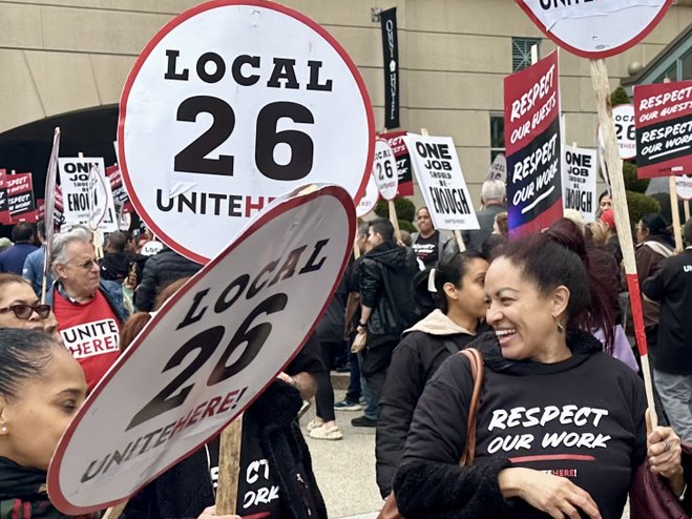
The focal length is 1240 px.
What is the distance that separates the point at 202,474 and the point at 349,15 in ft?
77.7

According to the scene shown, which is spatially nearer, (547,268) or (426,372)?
(547,268)

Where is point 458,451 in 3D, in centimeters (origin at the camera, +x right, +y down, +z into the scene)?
(29, 49, 318)

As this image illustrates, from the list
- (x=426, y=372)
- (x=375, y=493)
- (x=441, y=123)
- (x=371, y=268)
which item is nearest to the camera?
(x=426, y=372)

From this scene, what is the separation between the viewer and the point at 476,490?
3.04 meters

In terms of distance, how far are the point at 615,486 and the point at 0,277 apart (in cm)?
260

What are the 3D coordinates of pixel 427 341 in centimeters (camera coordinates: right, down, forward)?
(30, 30, 454)

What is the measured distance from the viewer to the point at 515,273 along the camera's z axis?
330 centimetres

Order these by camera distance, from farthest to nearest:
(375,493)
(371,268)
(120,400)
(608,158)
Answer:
(371,268) > (375,493) > (608,158) > (120,400)

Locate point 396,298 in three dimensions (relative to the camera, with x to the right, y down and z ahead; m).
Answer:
(0.44, 0.35, 10.85)

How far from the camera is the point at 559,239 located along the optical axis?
11.6 feet

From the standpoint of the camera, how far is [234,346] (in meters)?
2.29

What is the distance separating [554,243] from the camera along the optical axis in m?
3.40

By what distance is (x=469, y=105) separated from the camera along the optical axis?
2773cm

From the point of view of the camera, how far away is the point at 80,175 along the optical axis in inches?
632

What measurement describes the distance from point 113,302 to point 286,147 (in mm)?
3254

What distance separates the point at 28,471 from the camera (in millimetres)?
2357

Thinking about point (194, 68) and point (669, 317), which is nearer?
point (194, 68)

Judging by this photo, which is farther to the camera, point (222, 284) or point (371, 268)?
point (371, 268)

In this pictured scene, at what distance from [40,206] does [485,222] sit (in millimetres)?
12385

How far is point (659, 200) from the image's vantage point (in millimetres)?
17643

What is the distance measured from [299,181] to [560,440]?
3.46ft

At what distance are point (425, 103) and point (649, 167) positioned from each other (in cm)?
1552
